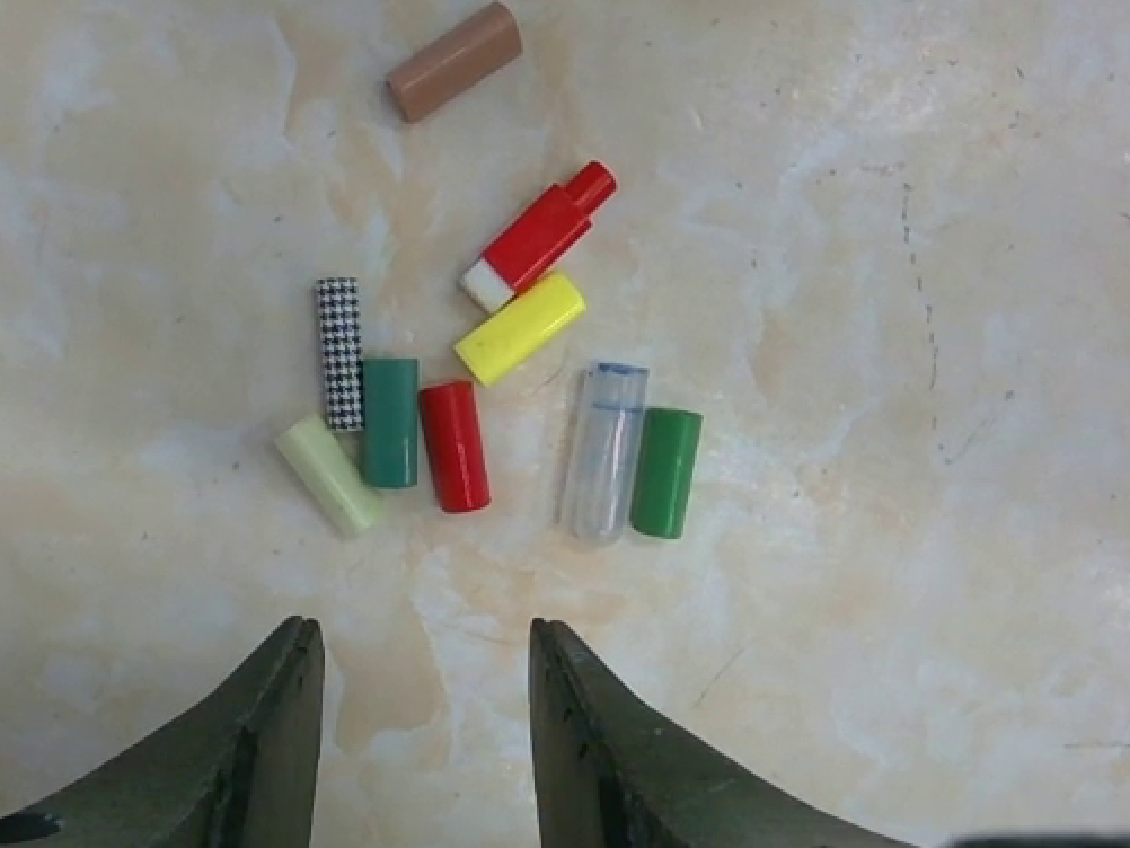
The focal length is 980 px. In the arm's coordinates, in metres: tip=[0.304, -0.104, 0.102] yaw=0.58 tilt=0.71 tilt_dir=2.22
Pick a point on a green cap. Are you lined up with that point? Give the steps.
Green cap: pixel (671, 431)
Spot straight below the gripper: (448, 539)
Offset right in the picture ≈ 0.053 m
Offset up in the picture ≈ 0.028 m
Picture right, in the arm's axes = (cos(yaw), sin(yaw)) = (cos(0.58), sin(0.58)) = (0.836, 0.548)
Picture up, in the arm's axes = (-sin(yaw), cos(yaw)) = (-0.548, 0.836)
Move = offset right · picture right + offset up · picture up = 0.053 · (0.836, 0.548) + 0.028 · (-0.548, 0.836) = (0.029, 0.052) m
Target = tip + move = (0.304, -0.104) + (0.029, 0.052) = (0.333, -0.052) m
Distance to move = √(0.029² + 0.052²) = 0.060 m
Lined up (within 0.02 m)? 0.060 ≥ 0.02, so no
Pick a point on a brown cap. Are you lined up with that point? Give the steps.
Brown cap: pixel (477, 48)
Spot straight below the gripper: (448, 539)
Offset right in the picture ≈ 0.007 m
Offset up in the picture ≈ 0.113 m
Picture right, in the arm's axes = (cos(yaw), sin(yaw)) = (cos(0.58), sin(0.58)) = (0.836, 0.548)
Picture up, in the arm's axes = (-sin(yaw), cos(yaw)) = (-0.548, 0.836)
Move = offset right · picture right + offset up · picture up = 0.007 · (0.836, 0.548) + 0.113 · (-0.548, 0.836) = (-0.056, 0.098) m
Target = tip + move = (0.304, -0.104) + (-0.056, 0.098) = (0.248, -0.006) m
Distance to move = √((-0.056)² + 0.098²) = 0.113 m
Lined up (within 0.02 m)? 0.113 ≥ 0.02, so no
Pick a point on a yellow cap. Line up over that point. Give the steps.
Yellow cap: pixel (544, 310)
Spot straight below the gripper: (448, 539)
Offset right in the picture ≈ 0.023 m
Offset up in the picture ≈ 0.055 m
Picture right, in the arm's axes = (cos(yaw), sin(yaw)) = (cos(0.58), sin(0.58)) = (0.836, 0.548)
Picture up, in the arm's axes = (-sin(yaw), cos(yaw)) = (-0.548, 0.836)
Move = offset right · picture right + offset up · picture up = 0.023 · (0.836, 0.548) + 0.055 · (-0.548, 0.836) = (-0.011, 0.059) m
Target = tip + move = (0.304, -0.104) + (-0.011, 0.059) = (0.293, -0.045) m
Distance to move = √((-0.011)² + 0.059²) = 0.060 m
Lined up before the move (within 0.02 m)? 0.060 ≥ 0.02, so no
